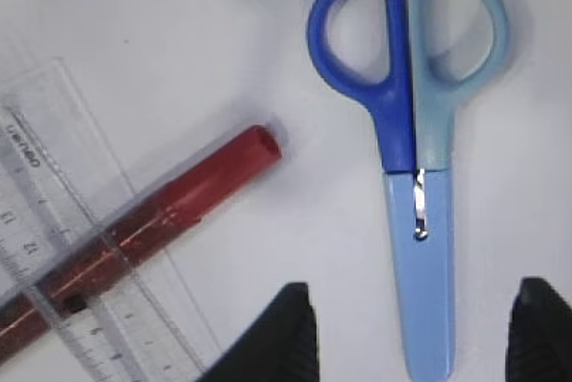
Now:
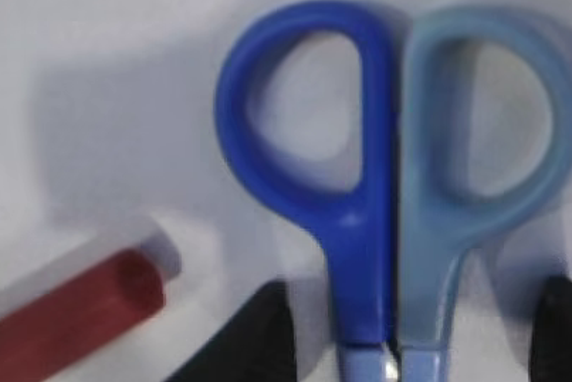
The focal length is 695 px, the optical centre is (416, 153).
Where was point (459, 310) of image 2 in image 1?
[453, 152]
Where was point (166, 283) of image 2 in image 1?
[281, 147]
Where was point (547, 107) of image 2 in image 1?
[490, 21]
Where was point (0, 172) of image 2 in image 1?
[186, 87]
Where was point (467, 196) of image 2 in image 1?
[449, 80]
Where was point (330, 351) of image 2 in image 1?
[379, 180]
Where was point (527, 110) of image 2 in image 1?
[479, 24]
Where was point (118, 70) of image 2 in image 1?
[252, 20]
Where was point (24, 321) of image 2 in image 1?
[206, 167]
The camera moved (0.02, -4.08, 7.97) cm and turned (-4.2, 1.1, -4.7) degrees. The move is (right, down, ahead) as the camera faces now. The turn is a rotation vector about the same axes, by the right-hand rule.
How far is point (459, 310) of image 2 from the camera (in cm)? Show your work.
Same point in image 1: (453, 152)
Lens distortion: small
Corrected for the turn = (453, 152) rotated by (4.2, -1.1, 4.7) degrees = (442, 104)
Shift in y = 104 - 310 = -206 px
Pixels from centre = 104 - 153 = -49 px
Depth = (focal length * move down - pixels from centre * move ahead) / shift = (695 * (-4.08) - (-49) * 7.97) / (-206) = (-2835.6 - (-390.53)) / (-206) = -2445.07 / (-206) = 11.9 cm
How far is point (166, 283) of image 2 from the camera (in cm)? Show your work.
Same point in image 1: (281, 147)
Lens distortion: small
Corrected for the turn = (281, 147) rotated by (4.2, -1.1, 4.7) degrees = (270, 84)
Shift in y = 84 - 283 = -199 px
Pixels from centre = 84 - 153 = -69 px
Depth = (focal length * move down - pixels from centre * move ahead) / shift = (695 * (-4.08) - (-69) * 7.97) / (-199) = (-2835.6 - (-549.93)) / (-199) = -2285.67 / (-199) = 11.5 cm
